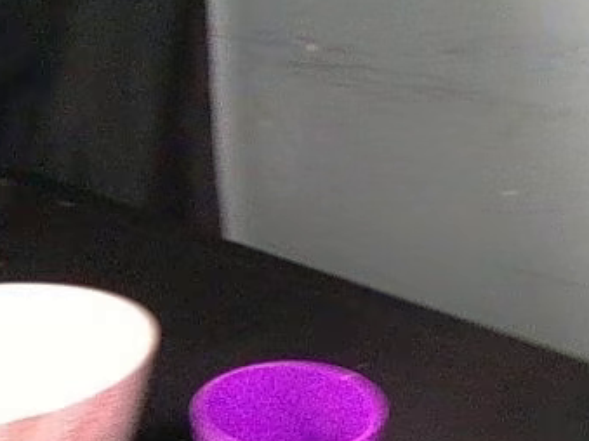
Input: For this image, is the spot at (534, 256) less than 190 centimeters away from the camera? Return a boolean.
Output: true
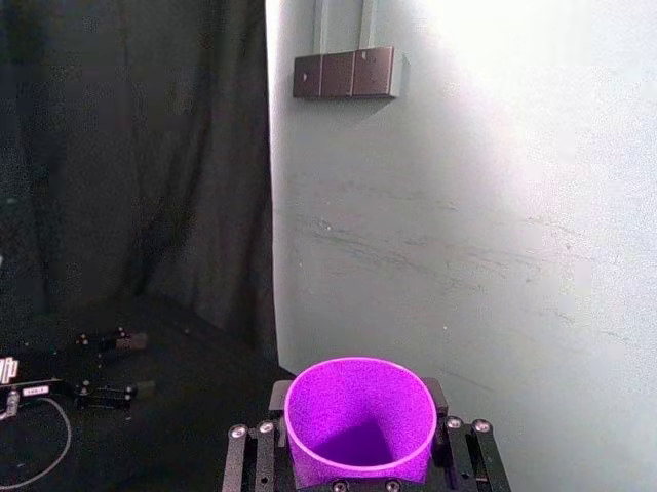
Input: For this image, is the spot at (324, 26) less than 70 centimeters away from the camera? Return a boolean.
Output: false
